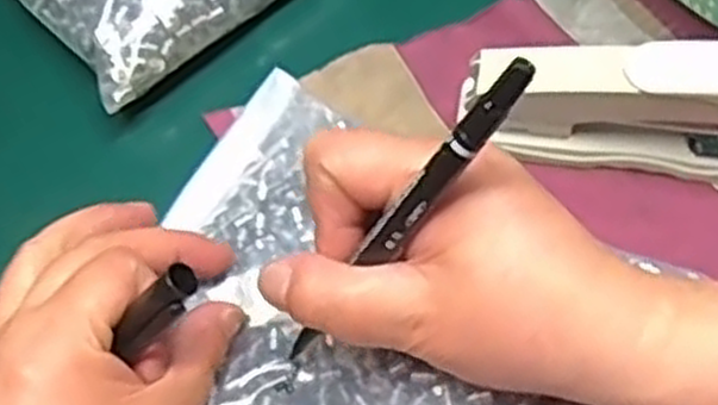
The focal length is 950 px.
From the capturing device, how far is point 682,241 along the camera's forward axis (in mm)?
373

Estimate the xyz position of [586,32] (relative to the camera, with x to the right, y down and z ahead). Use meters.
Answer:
(0.102, -0.076, 0.425)

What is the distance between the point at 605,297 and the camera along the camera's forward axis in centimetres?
26.6

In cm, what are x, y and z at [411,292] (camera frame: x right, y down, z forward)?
(1.5, 2.6, 27.0)

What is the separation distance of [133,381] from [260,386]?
0.051 m

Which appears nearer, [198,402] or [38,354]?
[38,354]

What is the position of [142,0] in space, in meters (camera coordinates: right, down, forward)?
(-0.091, -0.084, 0.397)

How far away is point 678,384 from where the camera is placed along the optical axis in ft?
0.868

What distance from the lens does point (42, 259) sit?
0.313m

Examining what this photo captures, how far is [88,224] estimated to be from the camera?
32.7 centimetres

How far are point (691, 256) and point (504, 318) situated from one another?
0.142 meters

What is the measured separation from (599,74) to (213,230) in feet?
0.518

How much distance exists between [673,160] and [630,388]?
14.6 centimetres

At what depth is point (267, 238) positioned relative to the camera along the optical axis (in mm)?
346

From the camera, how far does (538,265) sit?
263mm

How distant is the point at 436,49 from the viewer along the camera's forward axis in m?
0.422

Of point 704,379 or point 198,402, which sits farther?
point 198,402

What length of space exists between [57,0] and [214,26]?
0.069m

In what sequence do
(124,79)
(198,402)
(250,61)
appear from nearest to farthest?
(198,402) → (124,79) → (250,61)

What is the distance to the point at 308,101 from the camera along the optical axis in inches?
15.54

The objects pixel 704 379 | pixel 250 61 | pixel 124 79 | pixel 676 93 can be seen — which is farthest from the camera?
pixel 250 61

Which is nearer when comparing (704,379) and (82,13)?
(704,379)

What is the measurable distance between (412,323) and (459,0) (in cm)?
22.8
